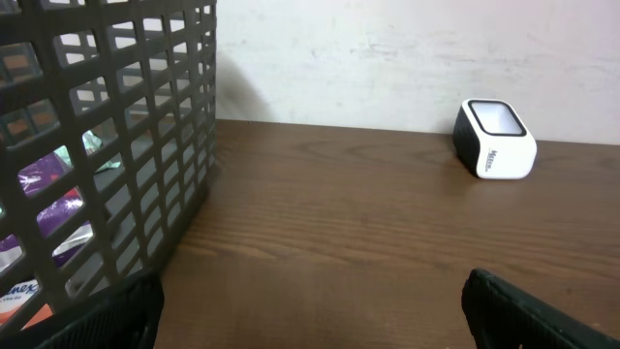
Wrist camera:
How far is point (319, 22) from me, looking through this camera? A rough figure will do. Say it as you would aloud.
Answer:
fifty-two centimetres
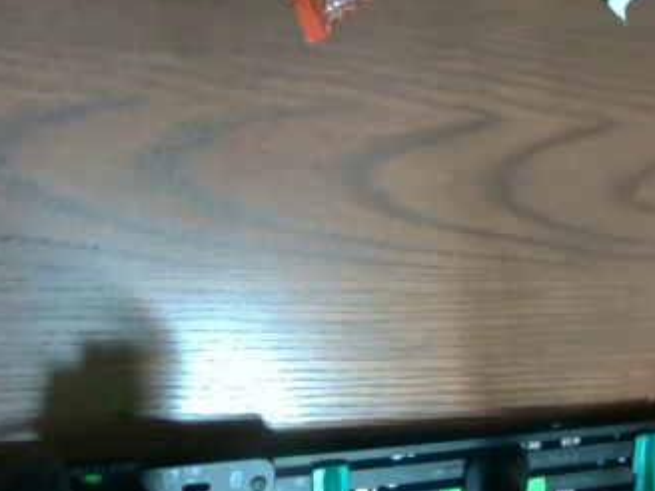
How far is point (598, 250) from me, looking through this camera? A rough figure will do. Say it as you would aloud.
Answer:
forty-three centimetres
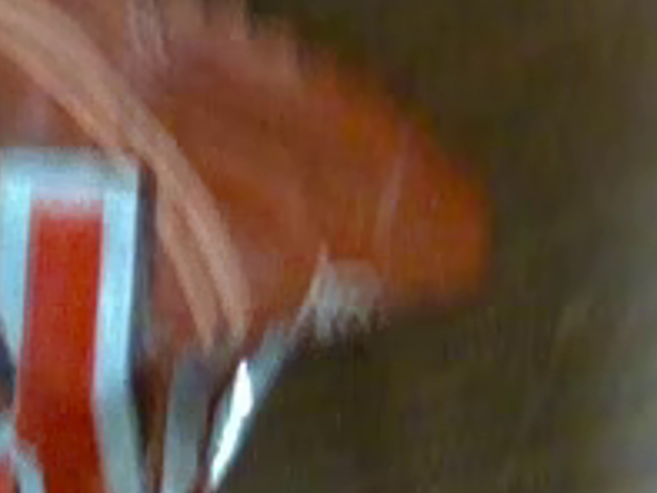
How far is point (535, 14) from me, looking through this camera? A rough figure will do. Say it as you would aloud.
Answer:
nine centimetres
